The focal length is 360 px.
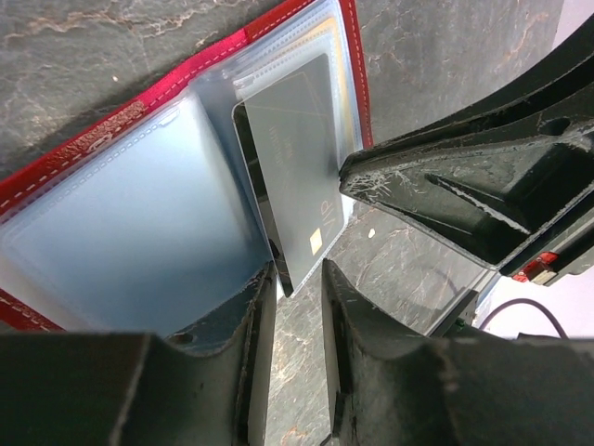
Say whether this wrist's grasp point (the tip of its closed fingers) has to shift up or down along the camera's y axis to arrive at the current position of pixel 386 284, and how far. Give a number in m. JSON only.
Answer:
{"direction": "down", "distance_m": 0.025}

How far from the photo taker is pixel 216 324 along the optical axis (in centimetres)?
8.3

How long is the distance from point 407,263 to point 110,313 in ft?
0.77

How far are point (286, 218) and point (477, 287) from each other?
47.4 cm

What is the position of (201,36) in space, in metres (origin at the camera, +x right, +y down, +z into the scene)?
(-0.031, -0.057, 0.111)

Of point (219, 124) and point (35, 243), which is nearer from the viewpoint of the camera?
point (35, 243)

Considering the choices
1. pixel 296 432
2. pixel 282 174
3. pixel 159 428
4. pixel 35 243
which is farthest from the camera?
pixel 296 432

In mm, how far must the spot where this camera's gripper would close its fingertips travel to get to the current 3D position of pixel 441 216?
70

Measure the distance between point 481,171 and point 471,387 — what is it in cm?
13.2

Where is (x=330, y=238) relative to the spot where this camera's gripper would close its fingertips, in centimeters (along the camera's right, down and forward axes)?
(1.6, -1.3, 2.8)

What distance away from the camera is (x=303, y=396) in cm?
21.9

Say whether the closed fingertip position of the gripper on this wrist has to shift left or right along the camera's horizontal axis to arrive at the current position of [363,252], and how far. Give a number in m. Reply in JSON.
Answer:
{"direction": "right", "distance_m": 0.040}

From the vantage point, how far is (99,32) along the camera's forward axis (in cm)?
9.0

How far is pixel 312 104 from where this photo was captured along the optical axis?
14.0cm

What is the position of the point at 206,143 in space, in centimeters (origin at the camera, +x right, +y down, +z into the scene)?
(-2.9, -2.5, 11.1)

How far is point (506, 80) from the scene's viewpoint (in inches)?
14.86

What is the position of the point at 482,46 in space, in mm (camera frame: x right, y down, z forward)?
(149, -147, 299)

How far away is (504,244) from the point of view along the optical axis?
15.8 centimetres

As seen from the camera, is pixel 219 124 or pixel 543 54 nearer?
pixel 219 124

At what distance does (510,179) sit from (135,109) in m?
0.14

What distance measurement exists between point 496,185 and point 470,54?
0.18 m

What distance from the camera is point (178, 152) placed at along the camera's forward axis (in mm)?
106

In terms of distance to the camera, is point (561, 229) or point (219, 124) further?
point (561, 229)

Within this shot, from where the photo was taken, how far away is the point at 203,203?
117 mm

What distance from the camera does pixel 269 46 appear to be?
0.12 metres

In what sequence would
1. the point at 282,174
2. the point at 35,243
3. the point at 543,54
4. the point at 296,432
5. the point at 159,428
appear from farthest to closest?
the point at 543,54
the point at 296,432
the point at 282,174
the point at 35,243
the point at 159,428
